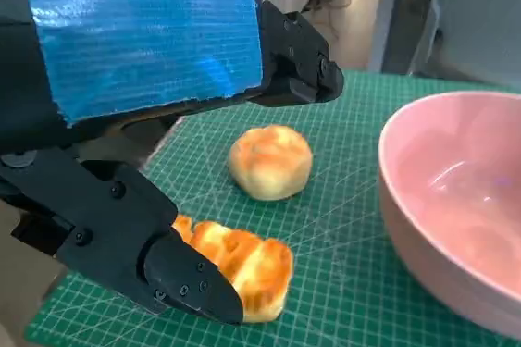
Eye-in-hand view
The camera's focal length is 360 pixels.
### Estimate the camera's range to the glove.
I can't see the glove here.

### Width of the round bun please.
0.078 m.

